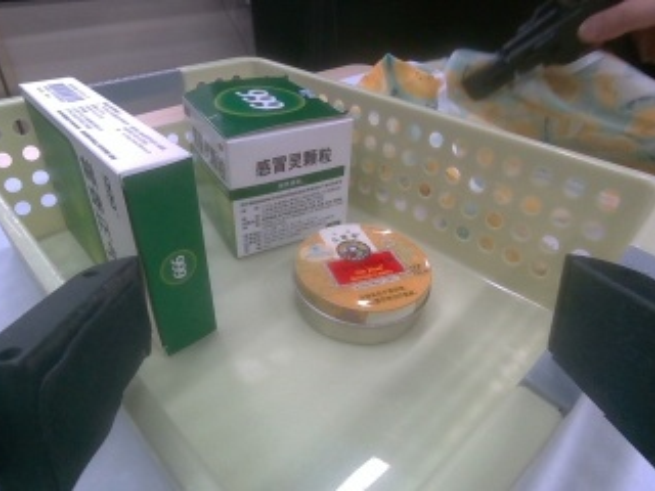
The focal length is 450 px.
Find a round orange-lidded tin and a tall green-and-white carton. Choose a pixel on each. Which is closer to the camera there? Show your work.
Round orange-lidded tin: at (363, 281), depth ≈ 21.7 cm
Tall green-and-white carton: at (125, 205), depth ≈ 16.1 cm
Depths: 16.1 < 21.7
Answer: tall green-and-white carton
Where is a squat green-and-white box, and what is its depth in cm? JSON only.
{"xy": [275, 162], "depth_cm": 24.0}
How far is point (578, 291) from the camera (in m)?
0.086
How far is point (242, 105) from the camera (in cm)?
25.5
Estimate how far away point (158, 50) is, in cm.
149.8
